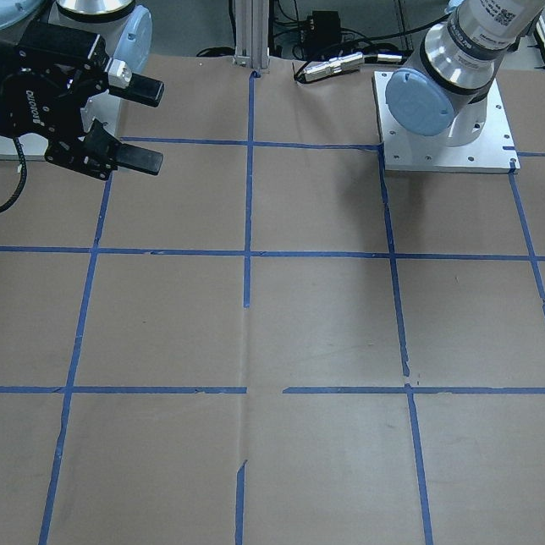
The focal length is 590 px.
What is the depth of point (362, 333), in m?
0.904
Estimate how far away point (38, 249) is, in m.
0.952
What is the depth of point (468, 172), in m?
1.083
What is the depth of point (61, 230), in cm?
97.6
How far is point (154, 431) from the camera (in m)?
0.814
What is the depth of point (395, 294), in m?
0.945
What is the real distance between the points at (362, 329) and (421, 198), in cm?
29.0
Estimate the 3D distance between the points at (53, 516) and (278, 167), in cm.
67.0
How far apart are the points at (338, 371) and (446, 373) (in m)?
0.163
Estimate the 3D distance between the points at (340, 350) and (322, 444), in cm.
14.7
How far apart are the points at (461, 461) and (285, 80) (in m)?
0.789
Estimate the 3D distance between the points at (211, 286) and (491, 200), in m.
0.519
